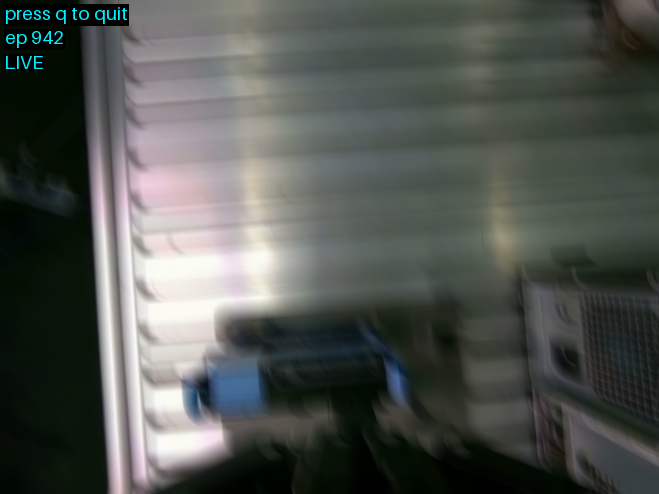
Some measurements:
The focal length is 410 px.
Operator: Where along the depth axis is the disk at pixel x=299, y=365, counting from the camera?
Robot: 22 centimeters
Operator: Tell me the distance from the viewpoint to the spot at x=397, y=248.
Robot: 38 centimeters
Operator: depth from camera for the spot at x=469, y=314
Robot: 38 centimeters
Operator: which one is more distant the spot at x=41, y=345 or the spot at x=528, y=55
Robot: the spot at x=41, y=345
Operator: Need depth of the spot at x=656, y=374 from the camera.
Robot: 25 centimeters
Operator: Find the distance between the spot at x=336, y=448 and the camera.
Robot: 11 centimeters
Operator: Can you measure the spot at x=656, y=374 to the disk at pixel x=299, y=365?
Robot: 22 centimeters
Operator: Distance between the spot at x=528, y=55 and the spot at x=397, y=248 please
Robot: 23 centimeters
